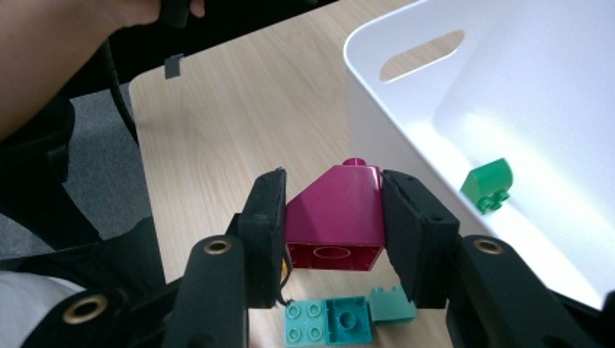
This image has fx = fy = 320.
viewer distance to the magenta sloped brick at <335, 218>	0.098 metres.
lens-to-pixel <556, 267> distance	0.251 metres.
farther object (pixel <438, 41> | the white bin at <522, 94>)	Pixel <438, 41>.
pixel <438, 152> observed depth	0.321 metres.
depth of pixel <347, 305>	0.243 metres.
